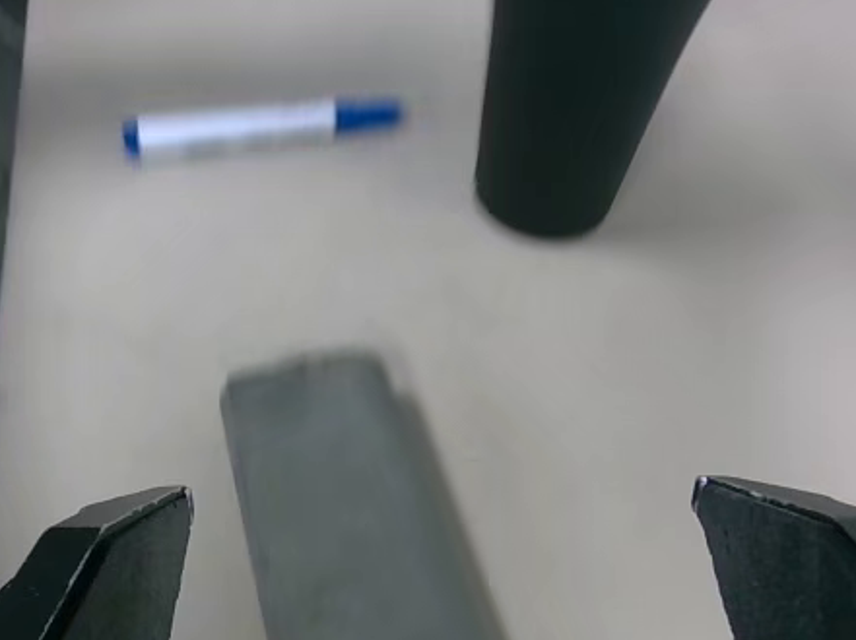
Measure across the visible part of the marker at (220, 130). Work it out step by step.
Actual size ≈ 12.9 cm
Endpoints: (122, 139), (401, 115)
Size in the image = √((401 − 122)² + (139 − 115)²) = 280 px
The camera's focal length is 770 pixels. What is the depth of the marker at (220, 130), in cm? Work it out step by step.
Depth = focal length × actual size ÷ size in the image = 770 × 12.9 ÷ 280 = 35.5 cm
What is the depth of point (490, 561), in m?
0.243
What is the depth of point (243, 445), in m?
0.252
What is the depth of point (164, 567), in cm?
9.3
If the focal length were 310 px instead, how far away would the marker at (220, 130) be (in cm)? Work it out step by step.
Depth = focal length × actual size ÷ size in the image = 310 × 12.9 ÷ 280 = 14.3 cm
